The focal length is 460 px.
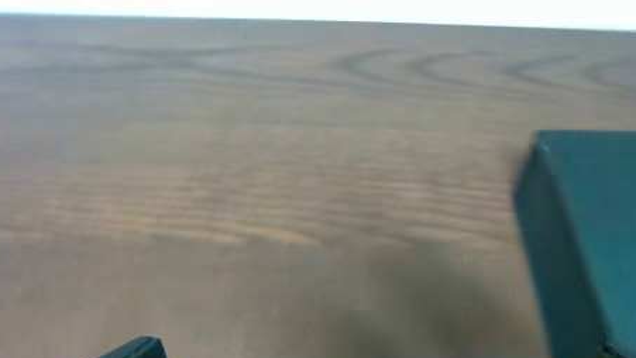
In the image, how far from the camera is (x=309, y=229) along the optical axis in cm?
38.4

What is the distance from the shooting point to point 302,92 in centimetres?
50.7

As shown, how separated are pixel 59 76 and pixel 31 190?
173 mm

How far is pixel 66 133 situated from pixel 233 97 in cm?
16.3

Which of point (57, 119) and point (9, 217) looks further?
point (57, 119)

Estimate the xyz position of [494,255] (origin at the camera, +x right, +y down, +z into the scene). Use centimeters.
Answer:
(14.2, 6.2, 35.1)

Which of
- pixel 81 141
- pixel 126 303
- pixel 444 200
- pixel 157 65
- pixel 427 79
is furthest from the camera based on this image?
pixel 157 65

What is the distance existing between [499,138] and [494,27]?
217 millimetres

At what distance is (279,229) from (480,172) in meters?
0.19

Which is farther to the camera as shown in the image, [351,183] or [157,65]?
[157,65]

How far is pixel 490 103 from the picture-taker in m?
0.48

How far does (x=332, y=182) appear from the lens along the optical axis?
416mm

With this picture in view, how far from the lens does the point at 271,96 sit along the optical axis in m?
0.51

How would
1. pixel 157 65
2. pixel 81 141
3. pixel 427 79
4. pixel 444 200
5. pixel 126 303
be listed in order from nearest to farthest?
pixel 126 303 → pixel 444 200 → pixel 81 141 → pixel 427 79 → pixel 157 65

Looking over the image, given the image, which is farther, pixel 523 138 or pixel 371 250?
pixel 523 138

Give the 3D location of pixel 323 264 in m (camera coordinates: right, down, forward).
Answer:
(0.005, 0.067, 0.359)

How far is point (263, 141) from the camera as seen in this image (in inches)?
18.02

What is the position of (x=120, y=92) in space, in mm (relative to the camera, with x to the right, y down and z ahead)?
(-209, -92, 524)

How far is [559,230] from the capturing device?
29.0cm

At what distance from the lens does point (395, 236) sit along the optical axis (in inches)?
14.65

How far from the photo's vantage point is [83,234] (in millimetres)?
396

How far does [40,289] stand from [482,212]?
35.4 centimetres

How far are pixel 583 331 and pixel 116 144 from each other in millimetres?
429
